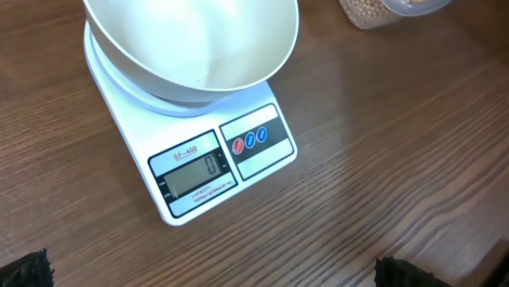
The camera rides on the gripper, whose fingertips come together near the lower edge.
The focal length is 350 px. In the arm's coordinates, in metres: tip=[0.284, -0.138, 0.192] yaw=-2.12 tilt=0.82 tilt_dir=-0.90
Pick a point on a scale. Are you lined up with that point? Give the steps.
Scale: pixel (211, 146)
Going straight down, the gripper lands at: (131, 262)
Gap right in the picture ≈ 0.058 m
Gap up in the picture ≈ 0.098 m
Picture right, in the arm's axes = (cos(yaw), sin(yaw)) = (cos(-2.12), sin(-2.12)) = (-0.522, -0.853)
Picture up, in the arm's axes = (-sin(yaw), cos(yaw)) = (0.853, -0.522)
Move = gap right · picture right + gap up · picture up = 0.058 · (-0.522, -0.853) + 0.098 · (0.853, -0.522) = (0.053, -0.101) m
Goal = tip + move = (0.284, -0.138) + (0.053, -0.101) = (0.337, -0.239) m
Distance to move = √(0.053² + (-0.101)²) = 0.114 m
Lined up (within 0.02 m)? 0.114 ≥ 0.02, so no
